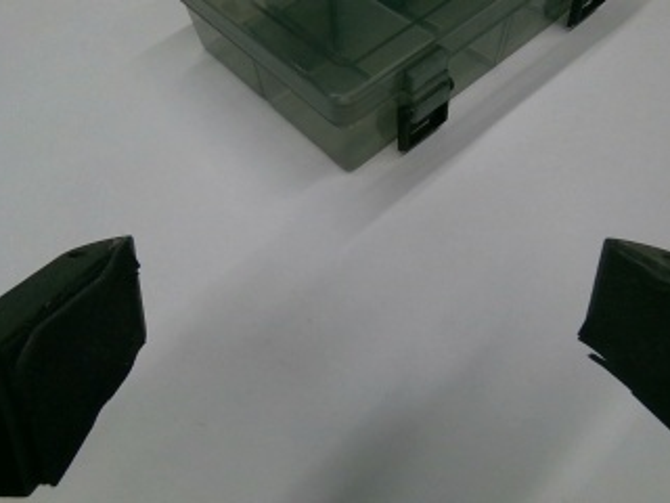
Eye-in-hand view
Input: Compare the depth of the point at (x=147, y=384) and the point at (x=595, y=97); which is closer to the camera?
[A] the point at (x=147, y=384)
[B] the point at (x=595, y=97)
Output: A
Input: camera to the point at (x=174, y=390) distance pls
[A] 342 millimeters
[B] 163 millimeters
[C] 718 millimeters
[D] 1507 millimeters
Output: B
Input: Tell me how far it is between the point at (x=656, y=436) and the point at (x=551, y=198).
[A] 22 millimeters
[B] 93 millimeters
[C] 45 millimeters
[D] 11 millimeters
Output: B
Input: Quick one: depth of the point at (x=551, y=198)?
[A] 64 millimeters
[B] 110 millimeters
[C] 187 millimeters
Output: C
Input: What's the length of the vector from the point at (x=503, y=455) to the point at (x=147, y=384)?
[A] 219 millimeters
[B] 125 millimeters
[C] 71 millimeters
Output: B
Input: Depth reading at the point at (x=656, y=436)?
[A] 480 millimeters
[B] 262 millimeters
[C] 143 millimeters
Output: C
